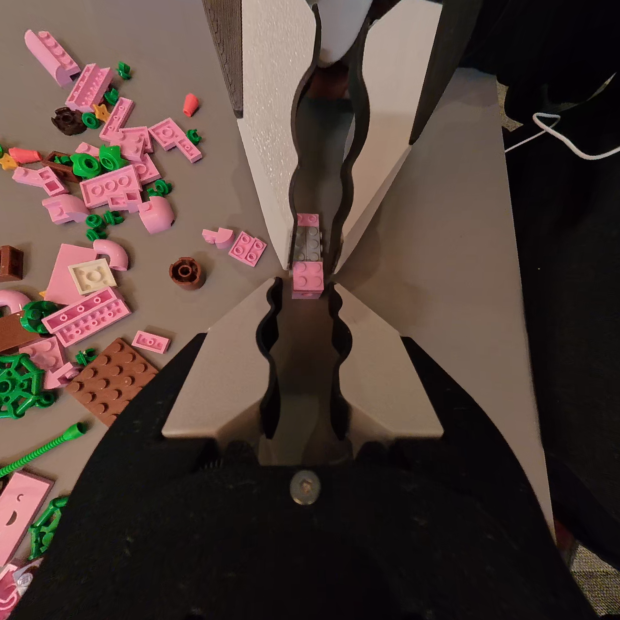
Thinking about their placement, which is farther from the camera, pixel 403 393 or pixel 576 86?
pixel 576 86

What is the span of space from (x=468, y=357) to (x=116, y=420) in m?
0.173

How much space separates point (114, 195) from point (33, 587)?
0.530ft

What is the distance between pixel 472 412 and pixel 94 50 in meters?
0.291

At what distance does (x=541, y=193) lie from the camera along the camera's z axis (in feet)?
0.600

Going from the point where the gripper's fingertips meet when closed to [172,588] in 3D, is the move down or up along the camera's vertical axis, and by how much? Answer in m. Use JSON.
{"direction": "down", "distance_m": 0.056}

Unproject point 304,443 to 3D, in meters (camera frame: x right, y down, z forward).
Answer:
(-0.003, 0.070, 0.136)

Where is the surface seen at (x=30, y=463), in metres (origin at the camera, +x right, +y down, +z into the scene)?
(-0.127, 0.070, 0.119)

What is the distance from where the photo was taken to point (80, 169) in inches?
5.57

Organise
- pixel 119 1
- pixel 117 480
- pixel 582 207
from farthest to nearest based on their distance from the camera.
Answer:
1. pixel 119 1
2. pixel 582 207
3. pixel 117 480

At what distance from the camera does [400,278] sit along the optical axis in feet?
0.542

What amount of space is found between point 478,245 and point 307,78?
14.9 cm

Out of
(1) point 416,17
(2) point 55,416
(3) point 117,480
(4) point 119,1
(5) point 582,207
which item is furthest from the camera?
(4) point 119,1

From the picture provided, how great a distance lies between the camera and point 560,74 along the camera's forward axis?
21.2 cm

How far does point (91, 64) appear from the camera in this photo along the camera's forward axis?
0.160 m

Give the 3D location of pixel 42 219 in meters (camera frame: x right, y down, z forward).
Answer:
(-0.147, -0.050, 0.143)

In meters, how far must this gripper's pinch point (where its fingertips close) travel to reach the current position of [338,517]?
0.118

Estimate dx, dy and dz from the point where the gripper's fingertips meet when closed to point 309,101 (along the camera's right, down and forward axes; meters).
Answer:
(-0.001, -0.135, 0.034)

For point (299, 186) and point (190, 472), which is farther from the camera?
point (299, 186)

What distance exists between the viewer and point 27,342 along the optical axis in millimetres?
123

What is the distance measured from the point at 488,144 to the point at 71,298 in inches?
11.56

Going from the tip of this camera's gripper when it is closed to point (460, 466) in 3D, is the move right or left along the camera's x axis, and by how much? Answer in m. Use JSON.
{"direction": "right", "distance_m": 0.033}

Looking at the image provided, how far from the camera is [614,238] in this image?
0.144 m

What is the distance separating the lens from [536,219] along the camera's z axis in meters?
0.179

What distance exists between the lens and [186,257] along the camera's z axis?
0.454 feet

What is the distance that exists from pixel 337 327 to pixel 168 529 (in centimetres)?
7.8

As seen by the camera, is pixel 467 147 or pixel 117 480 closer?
pixel 117 480
